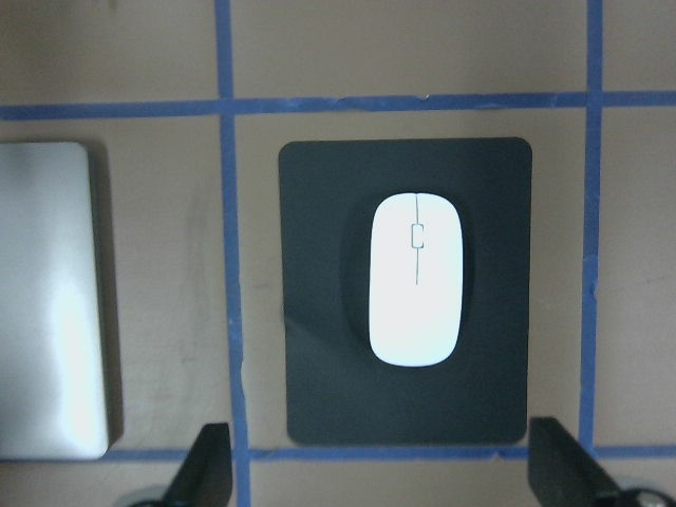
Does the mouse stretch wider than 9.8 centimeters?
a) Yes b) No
b)
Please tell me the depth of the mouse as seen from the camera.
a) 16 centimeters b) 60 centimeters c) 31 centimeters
c)
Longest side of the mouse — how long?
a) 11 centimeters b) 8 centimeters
a)
